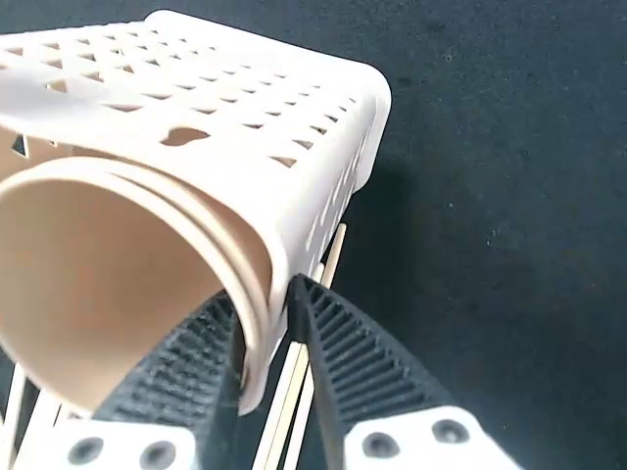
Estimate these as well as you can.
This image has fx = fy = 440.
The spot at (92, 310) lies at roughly 16.1cm from the camera.
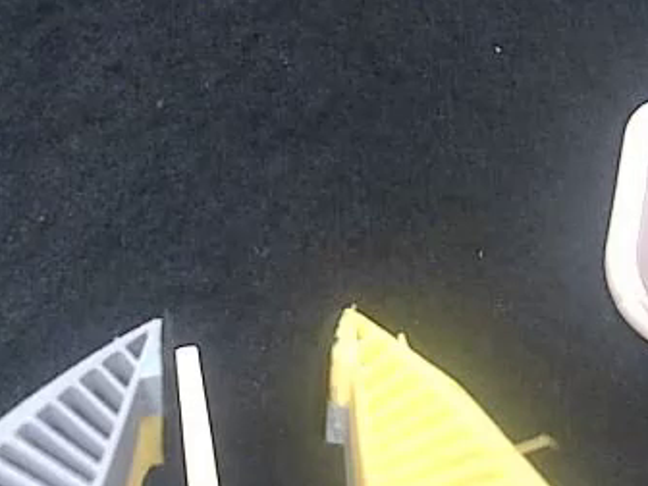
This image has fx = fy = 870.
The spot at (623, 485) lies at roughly 20.6cm from the camera.
